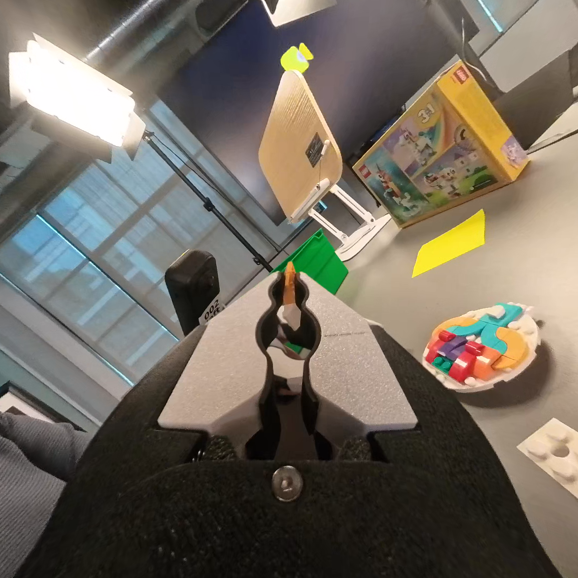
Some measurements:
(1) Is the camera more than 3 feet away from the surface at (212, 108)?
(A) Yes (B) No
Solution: (A)
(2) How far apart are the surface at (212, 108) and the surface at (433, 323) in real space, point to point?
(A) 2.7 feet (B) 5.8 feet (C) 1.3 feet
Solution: (B)
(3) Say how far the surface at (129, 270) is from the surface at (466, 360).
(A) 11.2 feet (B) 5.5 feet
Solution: (A)
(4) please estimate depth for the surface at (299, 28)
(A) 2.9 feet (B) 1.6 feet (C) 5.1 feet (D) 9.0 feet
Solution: (C)
